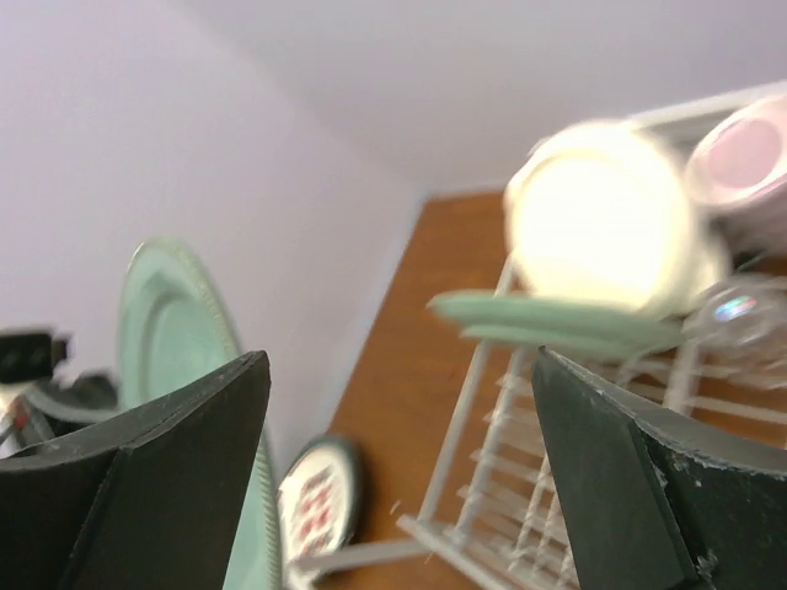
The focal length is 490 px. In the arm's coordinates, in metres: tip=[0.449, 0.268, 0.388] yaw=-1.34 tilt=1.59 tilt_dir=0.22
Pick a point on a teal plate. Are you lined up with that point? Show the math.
Teal plate: at (176, 337)
Spot straight below the gripper: (764, 561)
Error right in the image ≈ -0.148 m
Error up in the image ≈ 0.074 m
Image right, in the arm's axes = (cos(yaw), sin(yaw)) = (cos(-1.34), sin(-1.34)) = (0.229, -0.973)
Image up, in the arm's axes = (-sin(yaw), cos(yaw)) = (0.973, 0.229)
Move = error right * image right + error up * image up = -0.148 * (0.229, -0.973) + 0.074 * (0.973, 0.229) = (0.038, 0.161) m
Goal = tip + move = (0.449, 0.268) + (0.038, 0.161) = (0.487, 0.429) m
Distance to move = sqrt(0.038^2 + 0.161^2) = 0.165 m
Lined up (within 0.02 m)? 0.165 >= 0.02, so no
